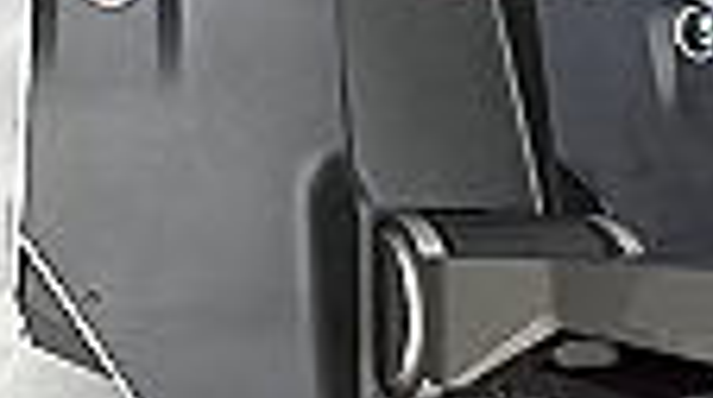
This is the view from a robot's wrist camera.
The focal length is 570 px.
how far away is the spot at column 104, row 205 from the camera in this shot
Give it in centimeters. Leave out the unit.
38.4
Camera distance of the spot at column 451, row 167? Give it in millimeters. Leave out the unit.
508
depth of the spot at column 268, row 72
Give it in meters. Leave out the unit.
0.435
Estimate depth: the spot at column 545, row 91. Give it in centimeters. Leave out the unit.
52.7
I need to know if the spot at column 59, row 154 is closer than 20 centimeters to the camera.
no
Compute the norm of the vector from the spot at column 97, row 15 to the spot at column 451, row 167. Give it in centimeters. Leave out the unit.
30.4
